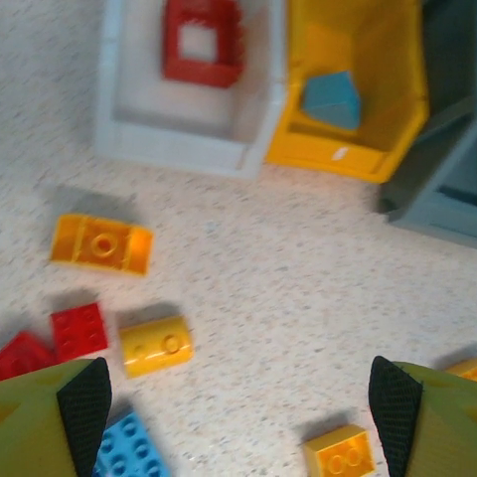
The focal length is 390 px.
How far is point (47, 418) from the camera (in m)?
0.07
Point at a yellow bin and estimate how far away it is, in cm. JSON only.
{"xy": [369, 39], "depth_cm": 37.1}
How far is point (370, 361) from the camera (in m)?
0.34
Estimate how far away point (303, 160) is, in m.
0.31
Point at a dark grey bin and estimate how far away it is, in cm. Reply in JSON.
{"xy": [466, 189], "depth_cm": 41.4}
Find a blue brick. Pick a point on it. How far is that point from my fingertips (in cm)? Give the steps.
Where the fingertips would meet: at (240, 380), depth: about 9.3 cm
Blue brick: at (331, 101), depth: about 33.6 cm
Forward = object depth - fingertip depth = 33.6 - 9.3 = 24.3 cm
Right of the fingertips: about 8.2 cm
Down from the fingertips: about -15.3 cm
Distance = sqrt(forward^2 + right^2 + down^2) = sqrt(24.3^2 + 8.2^2 + (-15.3)^2) = 29.9 cm
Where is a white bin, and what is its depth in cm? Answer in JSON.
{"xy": [154, 119], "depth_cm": 31.1}
